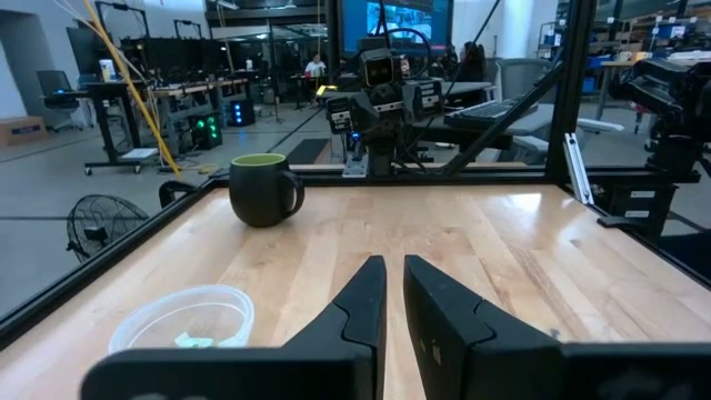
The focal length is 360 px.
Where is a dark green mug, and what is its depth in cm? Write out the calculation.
Position in the image: (264, 185)
Edge pixels: (229, 190), (303, 190)
Size in pixels = 303 − 229 = 74 px
Physical size ≈ 11.6 cm
Distance = focal length × physical size / size in pixels = 360 × 11.6 / 74 = 56.4 cm
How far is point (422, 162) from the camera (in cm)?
81.9
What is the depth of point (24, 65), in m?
4.407
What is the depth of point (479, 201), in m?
0.660
